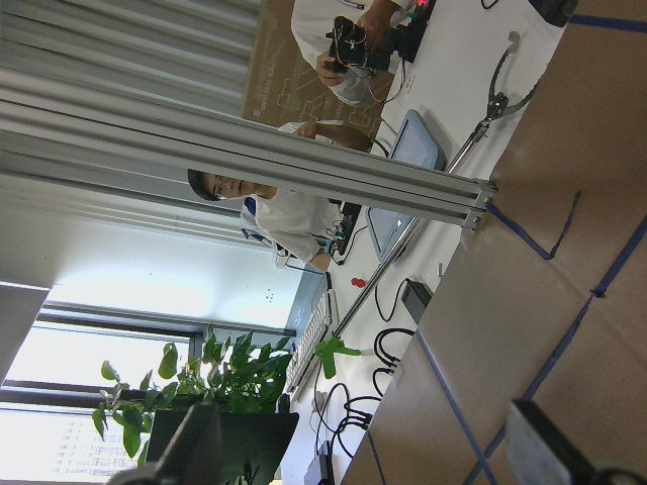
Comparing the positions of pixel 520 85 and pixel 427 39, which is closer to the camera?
pixel 520 85

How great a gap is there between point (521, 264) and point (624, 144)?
0.17m

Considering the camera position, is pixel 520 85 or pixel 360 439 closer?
pixel 520 85

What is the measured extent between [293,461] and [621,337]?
125.3 centimetres

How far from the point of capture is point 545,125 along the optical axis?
0.56 meters

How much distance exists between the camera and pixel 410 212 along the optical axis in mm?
610

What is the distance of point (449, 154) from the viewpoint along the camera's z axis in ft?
2.96

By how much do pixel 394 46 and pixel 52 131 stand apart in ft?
2.86

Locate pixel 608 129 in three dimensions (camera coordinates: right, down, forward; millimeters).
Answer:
(285, -114, 473)

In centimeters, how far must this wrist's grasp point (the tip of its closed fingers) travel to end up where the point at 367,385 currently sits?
93.9

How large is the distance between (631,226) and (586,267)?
0.06 metres

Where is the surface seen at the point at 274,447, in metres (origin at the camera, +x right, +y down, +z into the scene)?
(-0.120, 0.482, 1.107)

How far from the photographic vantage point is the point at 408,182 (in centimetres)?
59.1

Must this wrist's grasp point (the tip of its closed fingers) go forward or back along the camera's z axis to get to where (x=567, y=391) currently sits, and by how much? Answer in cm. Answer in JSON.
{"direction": "forward", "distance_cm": 30.6}

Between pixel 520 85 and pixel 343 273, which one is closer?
pixel 520 85

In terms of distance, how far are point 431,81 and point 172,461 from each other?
1.03 meters

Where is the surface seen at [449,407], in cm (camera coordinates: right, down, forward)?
(16.9, 22.6, 64.3)

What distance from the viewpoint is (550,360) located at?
494 millimetres

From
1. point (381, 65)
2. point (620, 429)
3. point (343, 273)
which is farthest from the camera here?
point (343, 273)

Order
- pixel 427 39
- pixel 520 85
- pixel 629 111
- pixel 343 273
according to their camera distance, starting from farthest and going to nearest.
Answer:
pixel 343 273 → pixel 427 39 → pixel 520 85 → pixel 629 111

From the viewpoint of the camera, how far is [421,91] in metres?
1.07

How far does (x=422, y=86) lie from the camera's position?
1064mm

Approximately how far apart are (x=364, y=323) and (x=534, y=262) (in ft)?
2.08

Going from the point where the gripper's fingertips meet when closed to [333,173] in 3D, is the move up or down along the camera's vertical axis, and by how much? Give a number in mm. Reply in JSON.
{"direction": "up", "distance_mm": 141}

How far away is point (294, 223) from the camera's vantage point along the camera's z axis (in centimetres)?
170.4

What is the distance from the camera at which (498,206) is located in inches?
24.15

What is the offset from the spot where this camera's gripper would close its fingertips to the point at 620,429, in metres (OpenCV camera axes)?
(0.245, 0.106, 0.246)
